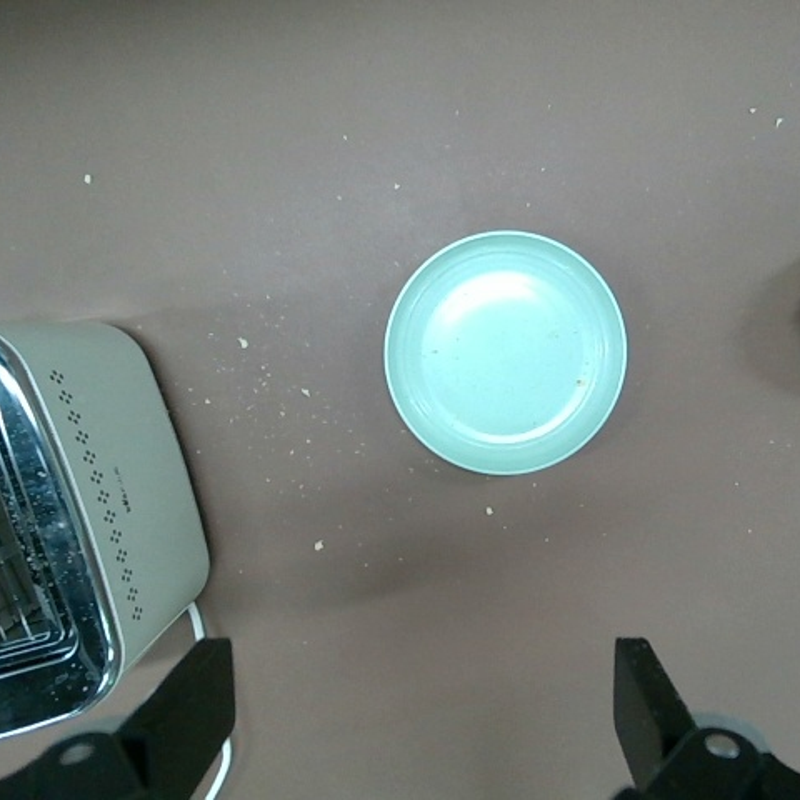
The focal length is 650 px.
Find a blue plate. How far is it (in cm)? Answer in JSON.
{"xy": [504, 342], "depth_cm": 54.3}
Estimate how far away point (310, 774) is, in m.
0.59
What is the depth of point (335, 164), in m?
0.52
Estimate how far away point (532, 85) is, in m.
0.52
